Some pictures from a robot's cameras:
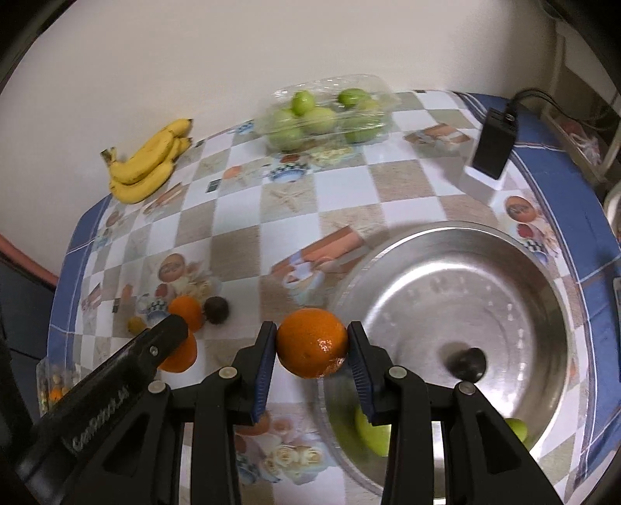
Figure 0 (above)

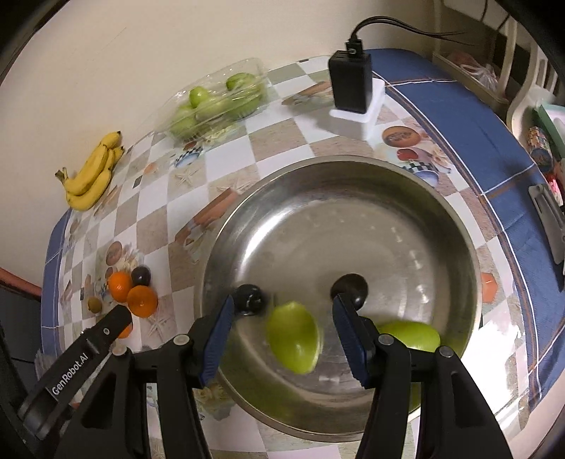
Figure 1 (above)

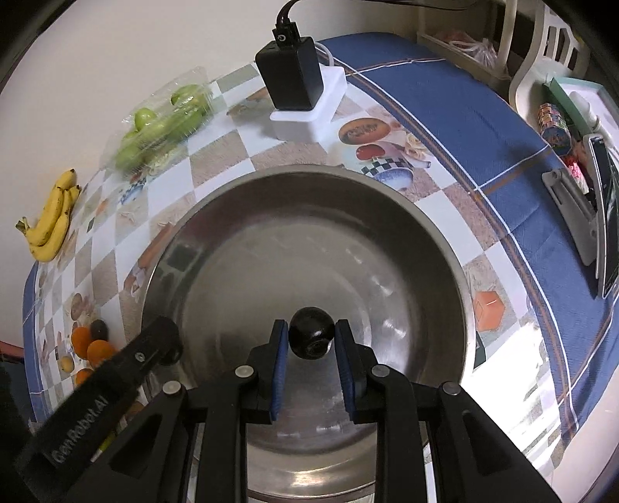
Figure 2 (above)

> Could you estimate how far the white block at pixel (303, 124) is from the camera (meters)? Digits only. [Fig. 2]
0.185
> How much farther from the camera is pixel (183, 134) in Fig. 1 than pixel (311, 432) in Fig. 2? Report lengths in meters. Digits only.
0.149
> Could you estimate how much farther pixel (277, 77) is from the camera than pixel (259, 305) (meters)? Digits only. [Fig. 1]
0.142
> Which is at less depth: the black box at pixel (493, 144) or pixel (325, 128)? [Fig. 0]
black box at pixel (493, 144)
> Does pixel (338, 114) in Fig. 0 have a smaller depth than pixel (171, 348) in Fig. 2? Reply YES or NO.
NO
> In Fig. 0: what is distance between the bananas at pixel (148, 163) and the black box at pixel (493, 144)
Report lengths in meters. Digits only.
0.498
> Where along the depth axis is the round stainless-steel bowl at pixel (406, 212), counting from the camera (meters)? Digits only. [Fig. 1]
0.170
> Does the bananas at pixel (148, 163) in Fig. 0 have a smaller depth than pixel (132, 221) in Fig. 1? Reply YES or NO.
NO
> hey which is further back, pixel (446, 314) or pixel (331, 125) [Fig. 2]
pixel (331, 125)
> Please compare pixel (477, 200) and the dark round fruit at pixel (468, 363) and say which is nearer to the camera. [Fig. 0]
dark round fruit at pixel (468, 363)
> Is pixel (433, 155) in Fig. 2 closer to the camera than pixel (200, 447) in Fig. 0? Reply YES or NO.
NO
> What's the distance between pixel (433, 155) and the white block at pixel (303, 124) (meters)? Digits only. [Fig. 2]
0.121
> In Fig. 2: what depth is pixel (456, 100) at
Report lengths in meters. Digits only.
0.195
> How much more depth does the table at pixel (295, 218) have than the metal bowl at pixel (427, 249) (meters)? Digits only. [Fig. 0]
0.067
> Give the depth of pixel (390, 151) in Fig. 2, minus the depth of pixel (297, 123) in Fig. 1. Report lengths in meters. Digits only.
-0.068
